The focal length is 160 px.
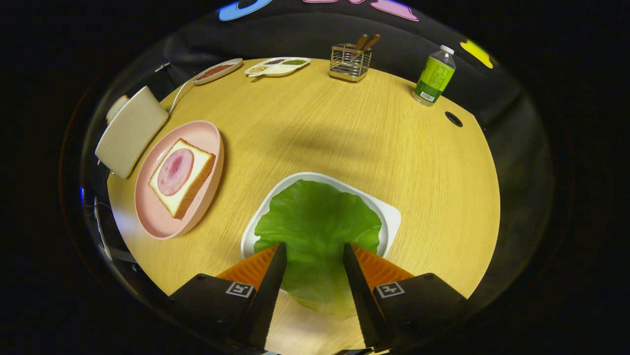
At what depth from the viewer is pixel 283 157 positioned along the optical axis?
0.211 m

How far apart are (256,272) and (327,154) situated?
0.177 metres

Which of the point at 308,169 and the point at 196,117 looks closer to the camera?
the point at 308,169

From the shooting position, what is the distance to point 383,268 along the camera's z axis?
9.8 cm

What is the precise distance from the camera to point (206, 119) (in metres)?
0.255

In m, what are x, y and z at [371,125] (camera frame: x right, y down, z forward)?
(0.083, -0.106, 0.235)

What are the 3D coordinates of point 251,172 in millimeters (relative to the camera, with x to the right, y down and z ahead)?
(-91, -17, 202)

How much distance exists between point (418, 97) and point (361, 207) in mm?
321

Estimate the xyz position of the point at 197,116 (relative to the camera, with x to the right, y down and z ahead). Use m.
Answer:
(-0.283, -0.179, 0.262)

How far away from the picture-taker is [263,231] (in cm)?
15.7

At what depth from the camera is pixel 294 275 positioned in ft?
0.440

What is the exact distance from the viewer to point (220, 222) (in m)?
0.172

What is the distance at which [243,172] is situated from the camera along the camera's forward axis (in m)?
0.202

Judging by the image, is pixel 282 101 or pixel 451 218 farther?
pixel 282 101

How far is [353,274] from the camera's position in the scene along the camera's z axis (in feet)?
0.337

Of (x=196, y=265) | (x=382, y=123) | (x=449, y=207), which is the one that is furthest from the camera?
(x=382, y=123)

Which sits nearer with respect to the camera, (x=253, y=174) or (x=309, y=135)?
(x=253, y=174)

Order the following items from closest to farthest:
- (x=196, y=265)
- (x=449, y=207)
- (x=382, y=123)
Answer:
(x=196, y=265) < (x=449, y=207) < (x=382, y=123)

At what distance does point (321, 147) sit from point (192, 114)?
0.351 metres

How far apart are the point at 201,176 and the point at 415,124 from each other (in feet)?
1.173

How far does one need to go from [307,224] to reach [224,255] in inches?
4.63

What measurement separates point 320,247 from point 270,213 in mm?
66

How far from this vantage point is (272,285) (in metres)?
0.092
